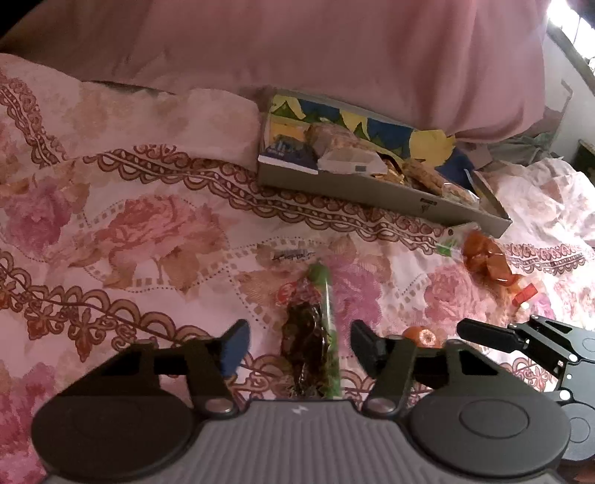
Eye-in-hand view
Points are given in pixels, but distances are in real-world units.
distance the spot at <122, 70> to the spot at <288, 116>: 38.8 cm
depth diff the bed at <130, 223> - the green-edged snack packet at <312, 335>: 3.6 cm
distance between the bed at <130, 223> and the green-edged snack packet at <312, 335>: 17.2 cm
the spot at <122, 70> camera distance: 38.5 cm
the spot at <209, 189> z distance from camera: 24.0 cm
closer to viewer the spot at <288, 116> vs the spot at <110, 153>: the spot at <110, 153>
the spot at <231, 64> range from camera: 43.1 cm
